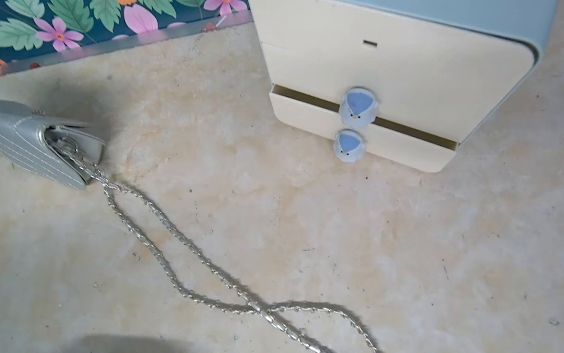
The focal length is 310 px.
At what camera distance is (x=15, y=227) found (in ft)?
1.170

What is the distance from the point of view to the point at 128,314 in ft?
1.019

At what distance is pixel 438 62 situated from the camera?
8.09 inches

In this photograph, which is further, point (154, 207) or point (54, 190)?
point (54, 190)

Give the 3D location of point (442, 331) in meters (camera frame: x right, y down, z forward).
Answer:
(0.140, 0.128, 0.281)

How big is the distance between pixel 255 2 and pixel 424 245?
24.4cm

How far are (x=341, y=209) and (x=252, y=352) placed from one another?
0.513ft

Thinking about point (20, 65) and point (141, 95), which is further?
point (20, 65)

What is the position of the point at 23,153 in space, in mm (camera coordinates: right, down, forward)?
(-276, -23, 312)

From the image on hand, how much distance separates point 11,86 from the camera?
0.425 metres

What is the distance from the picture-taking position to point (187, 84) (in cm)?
39.2

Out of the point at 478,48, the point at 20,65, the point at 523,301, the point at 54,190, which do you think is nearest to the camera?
the point at 478,48

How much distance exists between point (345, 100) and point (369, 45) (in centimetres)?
4.7

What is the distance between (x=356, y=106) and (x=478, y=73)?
0.078 m

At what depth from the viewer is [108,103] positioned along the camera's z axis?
39.6 cm

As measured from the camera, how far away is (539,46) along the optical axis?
174 millimetres

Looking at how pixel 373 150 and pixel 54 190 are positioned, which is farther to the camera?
pixel 54 190

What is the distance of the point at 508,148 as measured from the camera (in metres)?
0.326

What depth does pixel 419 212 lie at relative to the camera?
0.315 metres

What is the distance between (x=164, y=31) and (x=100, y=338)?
0.358m

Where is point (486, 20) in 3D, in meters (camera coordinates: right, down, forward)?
(0.104, -0.074, 0.177)

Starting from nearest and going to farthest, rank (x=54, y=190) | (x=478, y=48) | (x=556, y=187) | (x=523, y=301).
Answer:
(x=478, y=48) < (x=523, y=301) < (x=556, y=187) < (x=54, y=190)

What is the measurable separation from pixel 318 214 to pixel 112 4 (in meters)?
0.358
